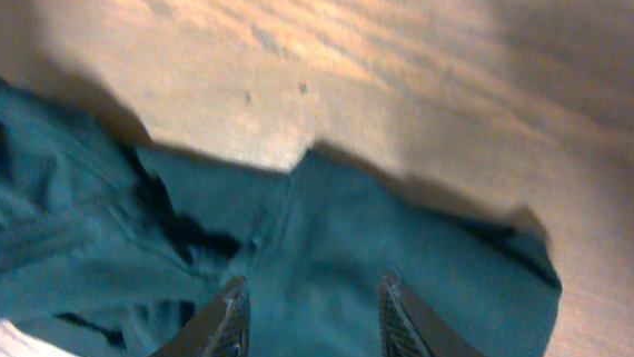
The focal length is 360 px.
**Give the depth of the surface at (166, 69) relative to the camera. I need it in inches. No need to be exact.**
10 inches

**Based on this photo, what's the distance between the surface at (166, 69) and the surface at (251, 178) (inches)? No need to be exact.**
4 inches

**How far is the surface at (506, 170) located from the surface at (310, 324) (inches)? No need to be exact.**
6 inches

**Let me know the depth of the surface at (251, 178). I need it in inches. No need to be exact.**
9 inches

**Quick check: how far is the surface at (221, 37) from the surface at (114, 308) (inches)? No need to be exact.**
8 inches

